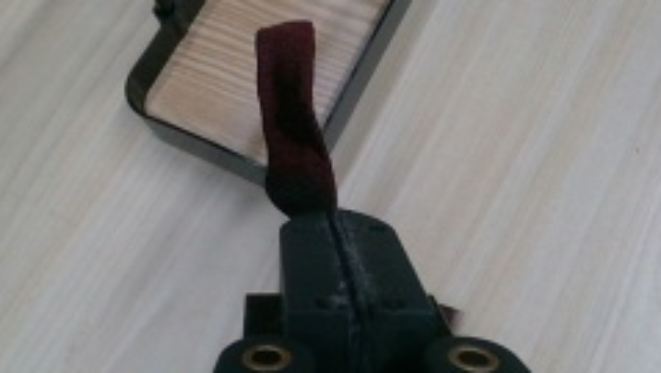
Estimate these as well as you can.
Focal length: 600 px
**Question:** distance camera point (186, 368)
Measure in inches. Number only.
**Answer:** 10.2

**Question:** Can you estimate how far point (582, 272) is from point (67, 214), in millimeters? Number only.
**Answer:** 241

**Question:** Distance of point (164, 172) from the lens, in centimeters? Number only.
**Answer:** 29.3

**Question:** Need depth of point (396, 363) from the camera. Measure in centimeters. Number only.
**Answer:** 8.0

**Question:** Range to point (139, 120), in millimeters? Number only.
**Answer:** 305

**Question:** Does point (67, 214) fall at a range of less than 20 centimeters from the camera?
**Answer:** no

